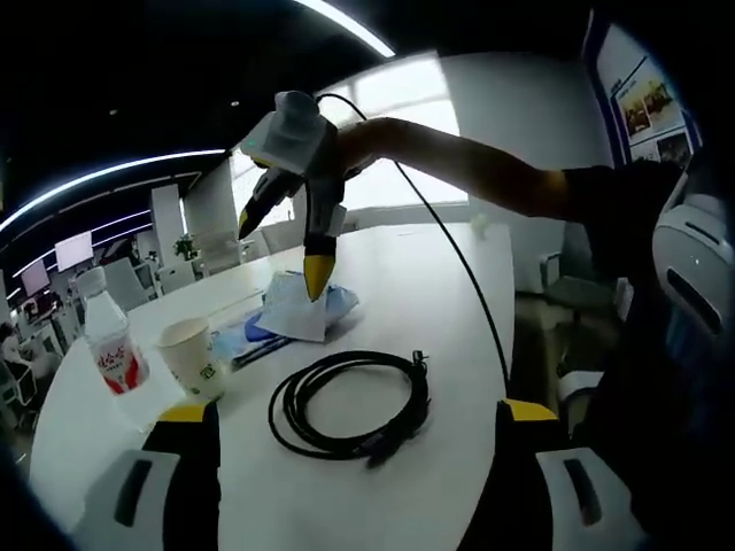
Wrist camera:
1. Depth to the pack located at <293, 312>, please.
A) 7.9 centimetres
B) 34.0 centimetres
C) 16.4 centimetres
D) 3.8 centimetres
B
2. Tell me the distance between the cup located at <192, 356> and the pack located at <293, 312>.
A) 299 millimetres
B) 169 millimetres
B
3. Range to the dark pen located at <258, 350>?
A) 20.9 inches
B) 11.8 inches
B
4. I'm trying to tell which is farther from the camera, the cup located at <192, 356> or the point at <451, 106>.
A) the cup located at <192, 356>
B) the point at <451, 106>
B
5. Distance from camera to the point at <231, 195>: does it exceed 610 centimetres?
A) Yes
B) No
B
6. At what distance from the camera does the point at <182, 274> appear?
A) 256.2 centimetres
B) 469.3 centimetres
A
